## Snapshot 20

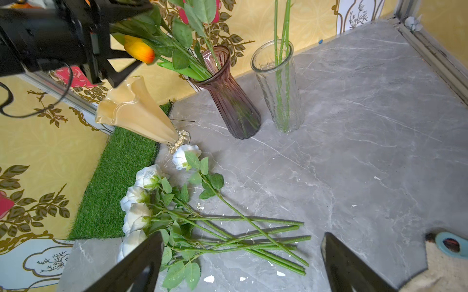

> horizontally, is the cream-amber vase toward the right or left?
left
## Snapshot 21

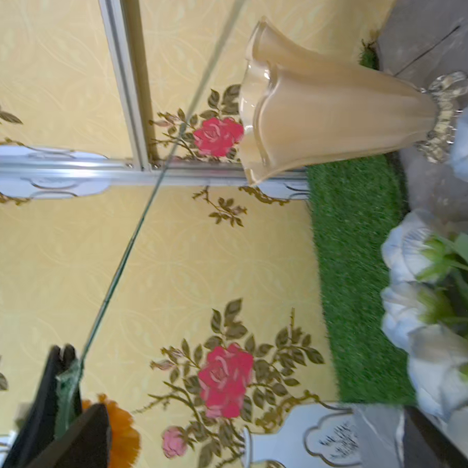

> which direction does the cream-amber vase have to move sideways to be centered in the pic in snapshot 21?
left
